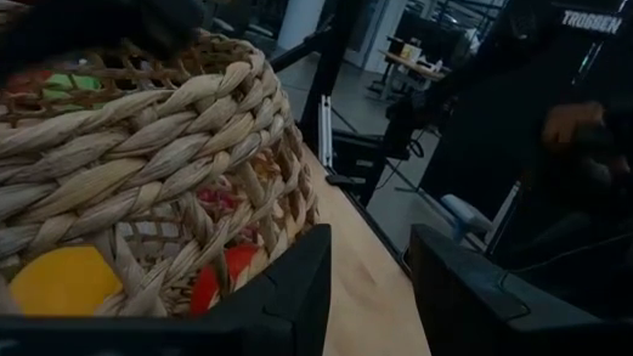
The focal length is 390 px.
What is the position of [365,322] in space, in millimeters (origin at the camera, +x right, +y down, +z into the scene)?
(51, 149, 403)

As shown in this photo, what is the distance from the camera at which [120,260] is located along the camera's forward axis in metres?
0.109

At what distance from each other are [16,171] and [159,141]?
3.4cm

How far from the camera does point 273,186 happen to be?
0.513 ft

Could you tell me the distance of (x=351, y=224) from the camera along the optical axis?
23.20 inches

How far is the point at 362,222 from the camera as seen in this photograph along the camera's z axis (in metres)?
0.604

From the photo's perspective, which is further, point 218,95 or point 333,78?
point 333,78

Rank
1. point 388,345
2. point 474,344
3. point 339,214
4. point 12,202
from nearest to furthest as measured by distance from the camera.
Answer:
1. point 474,344
2. point 12,202
3. point 388,345
4. point 339,214

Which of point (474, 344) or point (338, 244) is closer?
point (474, 344)

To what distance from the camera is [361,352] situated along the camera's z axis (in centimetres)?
36.5

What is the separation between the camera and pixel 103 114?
107 millimetres

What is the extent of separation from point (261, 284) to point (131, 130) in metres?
0.071

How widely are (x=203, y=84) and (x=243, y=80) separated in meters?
0.020

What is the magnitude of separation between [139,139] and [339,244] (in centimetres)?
43.4

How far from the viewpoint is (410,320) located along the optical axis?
16.92 inches

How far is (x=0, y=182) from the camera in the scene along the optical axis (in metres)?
0.094

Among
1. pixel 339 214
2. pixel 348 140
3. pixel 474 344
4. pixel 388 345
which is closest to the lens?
pixel 474 344

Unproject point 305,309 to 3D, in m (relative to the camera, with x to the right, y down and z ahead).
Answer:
(-0.002, 0.021, 0.064)

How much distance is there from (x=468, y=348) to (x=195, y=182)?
0.088 m

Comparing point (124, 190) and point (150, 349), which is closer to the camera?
point (150, 349)

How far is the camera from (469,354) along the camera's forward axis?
0.228ft

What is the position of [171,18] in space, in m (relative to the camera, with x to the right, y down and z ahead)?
(-0.067, -0.074, 0.186)
